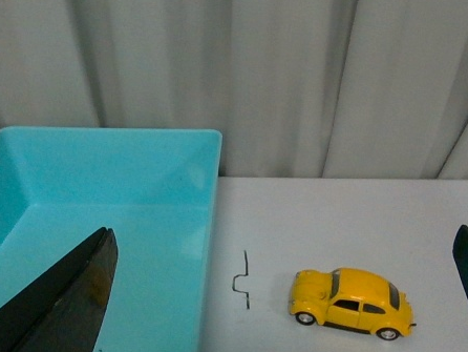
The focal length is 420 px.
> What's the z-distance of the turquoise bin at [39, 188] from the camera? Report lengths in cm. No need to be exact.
48 centimeters from the camera.
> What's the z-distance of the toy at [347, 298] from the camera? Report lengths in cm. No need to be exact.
35 centimeters from the camera.
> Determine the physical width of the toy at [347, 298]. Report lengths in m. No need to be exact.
That'd be about 0.05 meters.
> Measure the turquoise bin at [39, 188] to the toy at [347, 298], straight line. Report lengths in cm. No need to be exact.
36 centimeters or so.
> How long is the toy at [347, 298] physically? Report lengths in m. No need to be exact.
Roughly 0.10 meters.
